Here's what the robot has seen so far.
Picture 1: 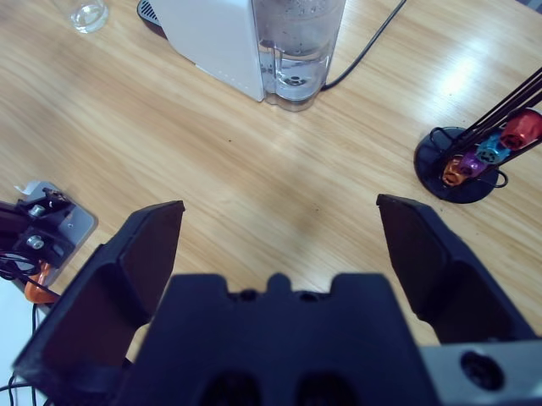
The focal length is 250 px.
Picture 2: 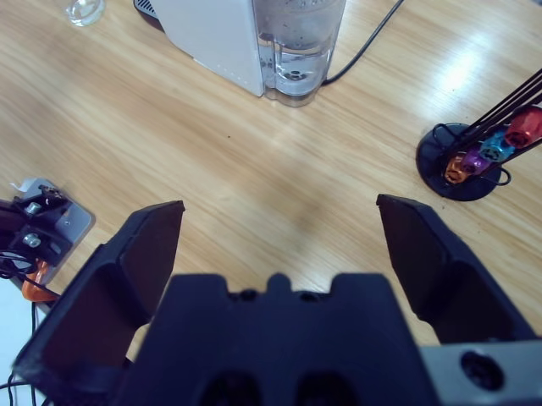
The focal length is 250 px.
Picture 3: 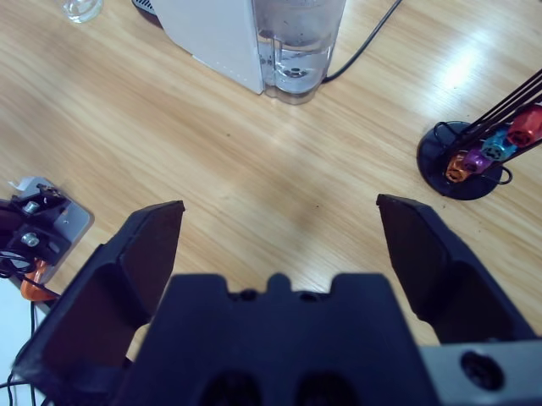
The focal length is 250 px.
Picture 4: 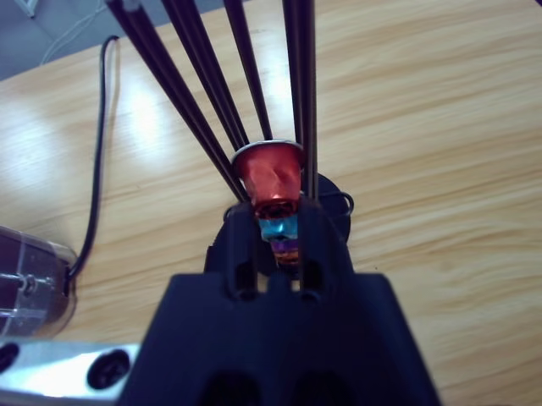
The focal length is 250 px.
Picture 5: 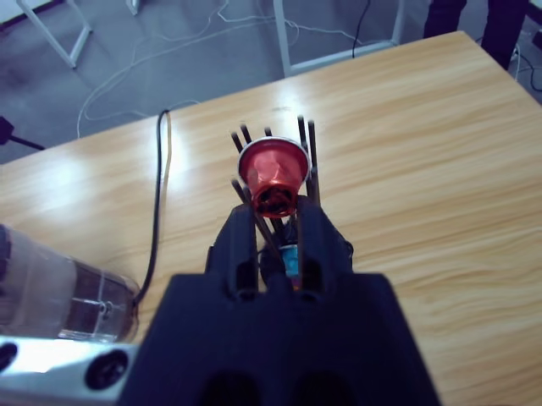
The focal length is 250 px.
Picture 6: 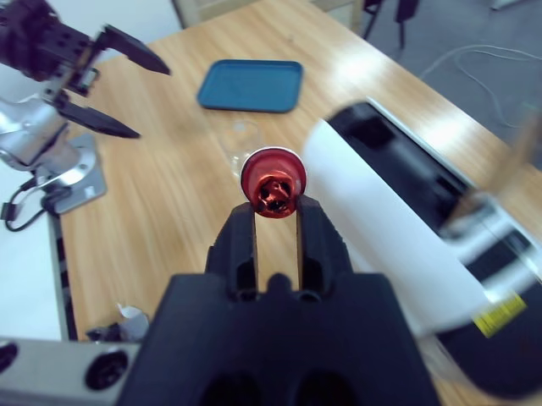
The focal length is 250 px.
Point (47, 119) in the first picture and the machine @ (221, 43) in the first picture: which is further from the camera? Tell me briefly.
The more distant is point (47, 119) in the first picture.
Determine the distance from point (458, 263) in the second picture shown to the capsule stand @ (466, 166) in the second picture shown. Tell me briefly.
My estimate is 10.9 in.
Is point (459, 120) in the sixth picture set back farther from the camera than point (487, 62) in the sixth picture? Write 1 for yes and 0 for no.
0
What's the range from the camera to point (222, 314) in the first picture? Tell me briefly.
Close to 1.9 in.
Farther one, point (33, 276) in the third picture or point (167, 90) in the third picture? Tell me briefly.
Looks like point (167, 90) in the third picture.
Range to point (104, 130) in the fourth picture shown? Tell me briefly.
The depth is 12.3 in.
